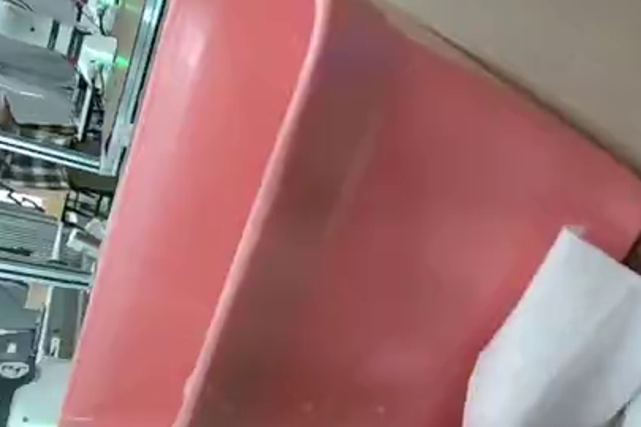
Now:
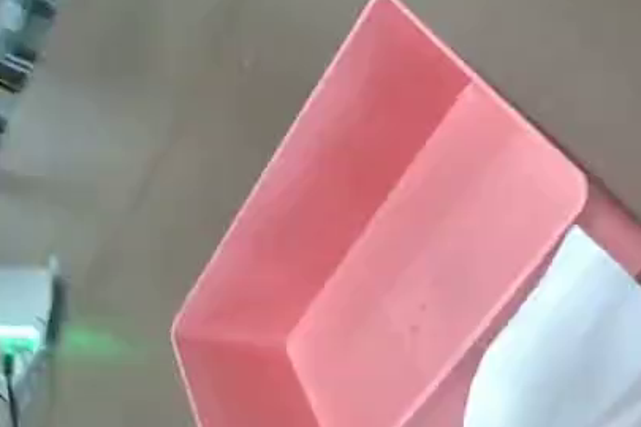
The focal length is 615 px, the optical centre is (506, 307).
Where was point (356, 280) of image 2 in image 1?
hidden
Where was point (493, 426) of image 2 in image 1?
moved
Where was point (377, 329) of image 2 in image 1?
hidden
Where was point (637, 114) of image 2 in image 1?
out of view
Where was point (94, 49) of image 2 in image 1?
hidden
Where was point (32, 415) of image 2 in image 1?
out of view
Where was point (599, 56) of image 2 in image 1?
out of view
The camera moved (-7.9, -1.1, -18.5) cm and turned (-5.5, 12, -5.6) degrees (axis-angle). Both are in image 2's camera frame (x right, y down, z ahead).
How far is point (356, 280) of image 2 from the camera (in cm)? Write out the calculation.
Match in image 1: hidden, so can't triangulate
Depth by eye: about 51.9 cm
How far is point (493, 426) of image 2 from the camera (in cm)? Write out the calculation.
Match in image 1: it moved, so can't triangulate
Depth by eye: about 14.5 cm
